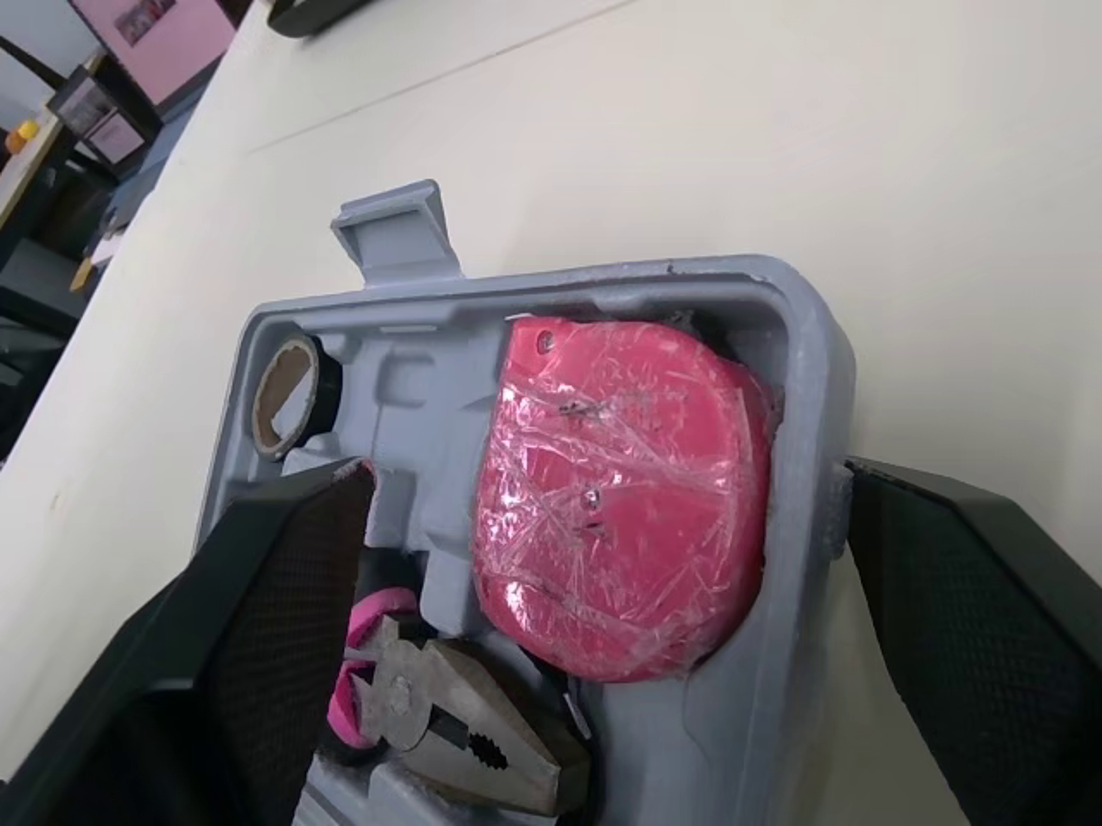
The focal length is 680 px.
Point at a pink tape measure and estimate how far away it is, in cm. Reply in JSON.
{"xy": [631, 480], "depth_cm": 10.5}
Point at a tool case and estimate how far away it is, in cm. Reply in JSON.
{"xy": [806, 362], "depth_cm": 9.2}
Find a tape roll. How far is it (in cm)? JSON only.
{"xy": [290, 388], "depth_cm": 19.4}
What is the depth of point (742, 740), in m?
0.090
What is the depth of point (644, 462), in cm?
10.4
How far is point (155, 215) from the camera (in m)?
0.609
